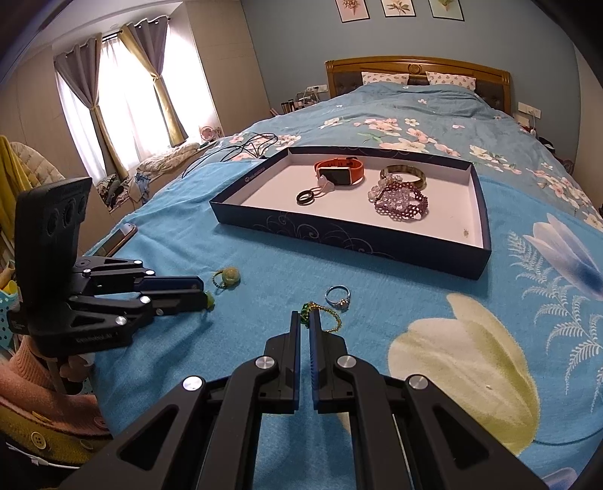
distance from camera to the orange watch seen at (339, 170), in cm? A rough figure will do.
27 centimetres
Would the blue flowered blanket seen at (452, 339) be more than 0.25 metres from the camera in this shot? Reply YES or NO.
NO
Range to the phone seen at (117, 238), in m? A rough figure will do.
0.33 metres
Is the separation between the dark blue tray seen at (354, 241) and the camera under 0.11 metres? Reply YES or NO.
NO
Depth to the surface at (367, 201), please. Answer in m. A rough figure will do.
0.25 metres
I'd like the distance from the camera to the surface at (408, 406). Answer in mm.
59 millimetres
